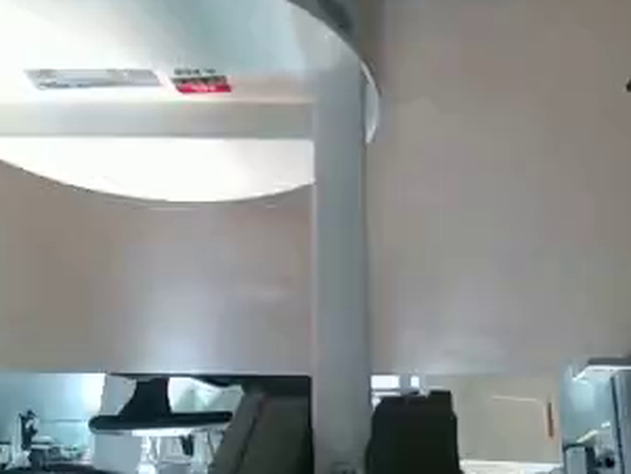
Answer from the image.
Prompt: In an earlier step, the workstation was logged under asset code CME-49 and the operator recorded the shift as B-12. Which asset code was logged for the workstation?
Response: Asset code CME-49.

Prompt: Figure out whether point (426, 47) or point (265, 34) is nearer the camera.
Response: Point (265, 34), it seems.

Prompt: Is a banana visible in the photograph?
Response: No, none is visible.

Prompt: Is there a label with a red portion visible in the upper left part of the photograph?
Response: Yes, a label with a red portion is visible there.

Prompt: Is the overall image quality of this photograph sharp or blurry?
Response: Blurry.

